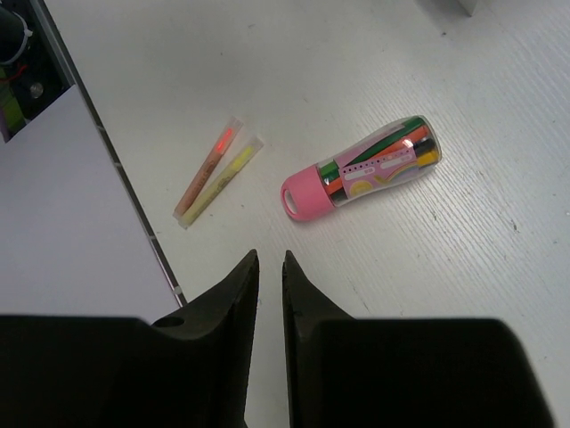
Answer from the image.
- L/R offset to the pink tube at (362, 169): 6.7 centimetres to the right.
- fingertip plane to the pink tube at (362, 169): 12.5 centimetres.
